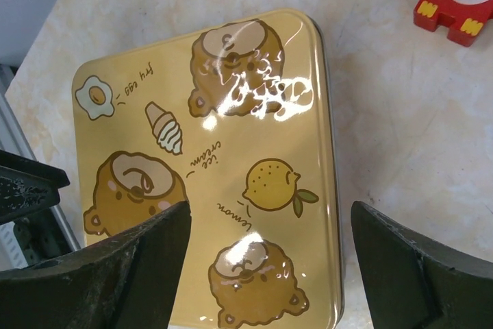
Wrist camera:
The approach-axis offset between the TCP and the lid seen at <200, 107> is 6 centimetres.
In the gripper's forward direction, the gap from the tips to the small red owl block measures 8 centimetres.
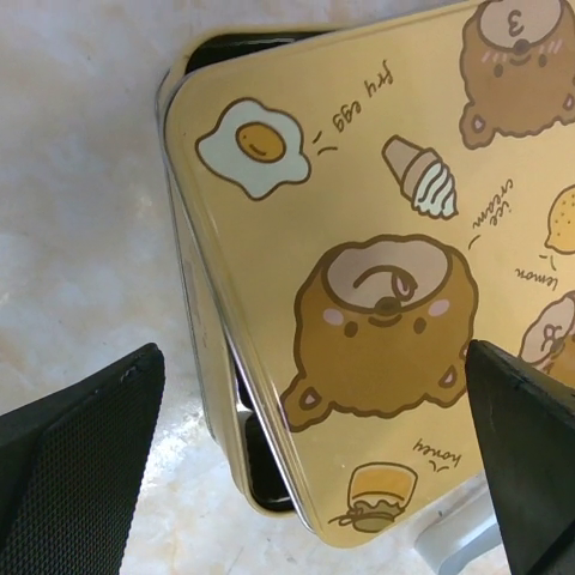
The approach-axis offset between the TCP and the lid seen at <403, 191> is 6 centimetres.
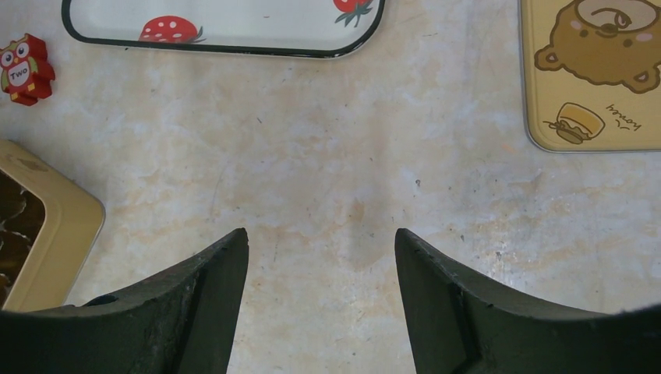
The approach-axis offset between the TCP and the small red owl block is 26 centimetres.
